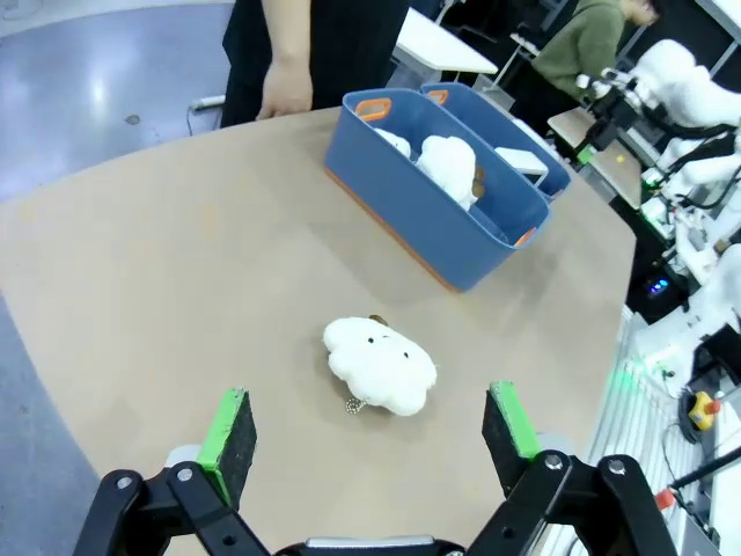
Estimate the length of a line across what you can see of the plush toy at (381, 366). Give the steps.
True span ~ 9.2 cm
Edges: (329, 366), (435, 366)
Apparent span = 435 - 329 = 106 px
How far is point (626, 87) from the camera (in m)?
0.65
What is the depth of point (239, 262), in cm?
38.4
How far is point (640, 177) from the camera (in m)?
2.04
